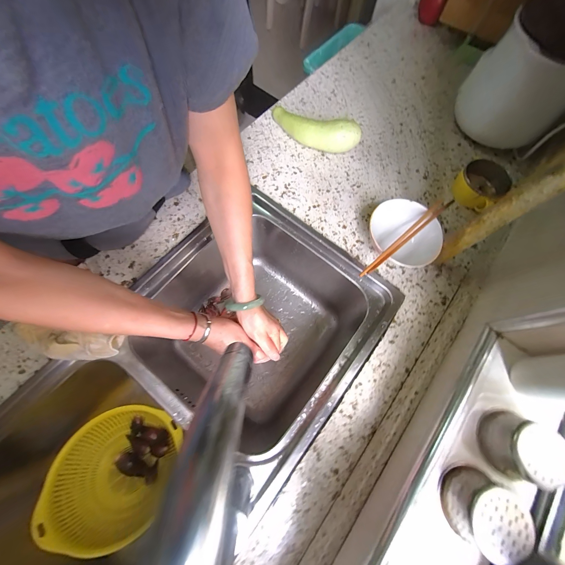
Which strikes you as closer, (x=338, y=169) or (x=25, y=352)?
(x=25, y=352)

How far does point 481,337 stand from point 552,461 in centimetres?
14.7

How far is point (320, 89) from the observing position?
641 millimetres

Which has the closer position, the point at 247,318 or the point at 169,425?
the point at 247,318

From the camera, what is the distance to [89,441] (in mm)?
497

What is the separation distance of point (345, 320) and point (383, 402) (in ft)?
0.683

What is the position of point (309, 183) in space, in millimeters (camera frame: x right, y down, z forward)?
(60, -217, 542)

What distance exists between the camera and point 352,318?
0.542 meters

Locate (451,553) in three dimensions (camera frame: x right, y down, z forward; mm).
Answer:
(179, 288, 262)

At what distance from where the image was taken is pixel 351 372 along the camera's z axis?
16.32 inches

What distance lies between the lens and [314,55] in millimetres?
768

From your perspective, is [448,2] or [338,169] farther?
[448,2]

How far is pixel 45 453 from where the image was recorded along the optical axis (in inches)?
19.46

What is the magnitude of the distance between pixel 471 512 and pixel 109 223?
1.681ft

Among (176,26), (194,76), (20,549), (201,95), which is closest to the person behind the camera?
(176,26)

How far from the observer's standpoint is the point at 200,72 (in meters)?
0.228

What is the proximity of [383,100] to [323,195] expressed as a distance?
0.347m

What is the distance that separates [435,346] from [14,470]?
77.0 cm

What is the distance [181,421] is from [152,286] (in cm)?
23.4

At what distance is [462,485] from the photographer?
0.876ft

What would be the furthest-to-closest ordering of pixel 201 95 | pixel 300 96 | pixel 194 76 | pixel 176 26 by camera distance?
pixel 300 96 → pixel 201 95 → pixel 194 76 → pixel 176 26

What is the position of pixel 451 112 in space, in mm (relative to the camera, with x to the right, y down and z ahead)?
(426, -429, 623)

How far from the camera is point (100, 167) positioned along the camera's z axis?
22.5cm
